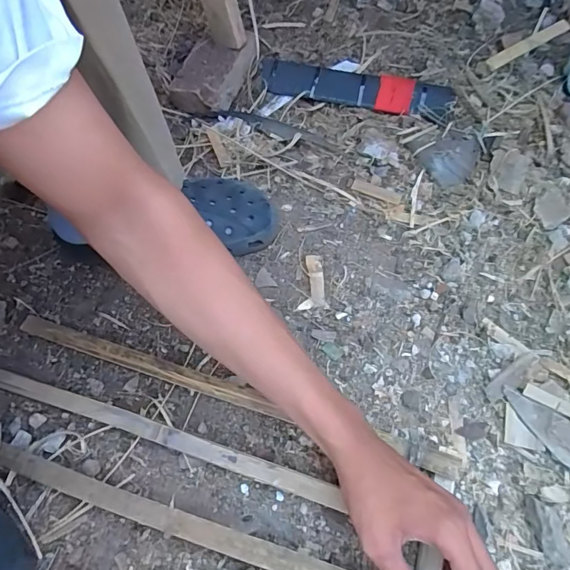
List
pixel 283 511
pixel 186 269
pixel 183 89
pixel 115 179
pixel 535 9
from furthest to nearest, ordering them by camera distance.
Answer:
pixel 535 9 → pixel 183 89 → pixel 283 511 → pixel 186 269 → pixel 115 179

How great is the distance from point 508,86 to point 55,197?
69.9cm

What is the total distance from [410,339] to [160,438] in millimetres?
291

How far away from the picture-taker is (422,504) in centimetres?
34.0

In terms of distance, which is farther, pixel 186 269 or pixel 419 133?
pixel 419 133

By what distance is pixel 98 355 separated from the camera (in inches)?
19.32

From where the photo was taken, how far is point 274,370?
0.35 meters

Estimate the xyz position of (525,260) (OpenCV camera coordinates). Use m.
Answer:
(0.301, -0.031, 0.542)

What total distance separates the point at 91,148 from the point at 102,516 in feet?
1.16

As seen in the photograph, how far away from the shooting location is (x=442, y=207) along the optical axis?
579 mm

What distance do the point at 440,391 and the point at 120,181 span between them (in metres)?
0.38

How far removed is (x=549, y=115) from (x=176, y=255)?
0.62 metres

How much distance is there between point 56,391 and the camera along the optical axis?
0.48 meters

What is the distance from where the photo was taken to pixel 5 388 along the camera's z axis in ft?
1.60

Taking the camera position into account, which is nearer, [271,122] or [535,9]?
[271,122]

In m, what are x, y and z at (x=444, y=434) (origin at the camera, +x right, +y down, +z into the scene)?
(0.165, 0.154, 0.449)

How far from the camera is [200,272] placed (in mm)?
338

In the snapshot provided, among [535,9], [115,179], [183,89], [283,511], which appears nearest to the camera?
[115,179]

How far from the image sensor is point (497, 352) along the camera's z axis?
19.13 inches

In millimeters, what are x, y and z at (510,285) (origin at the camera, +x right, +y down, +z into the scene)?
(277, 0, 533)

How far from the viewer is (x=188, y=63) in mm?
698

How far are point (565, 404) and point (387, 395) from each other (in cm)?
17.5

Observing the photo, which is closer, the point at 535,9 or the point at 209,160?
the point at 209,160
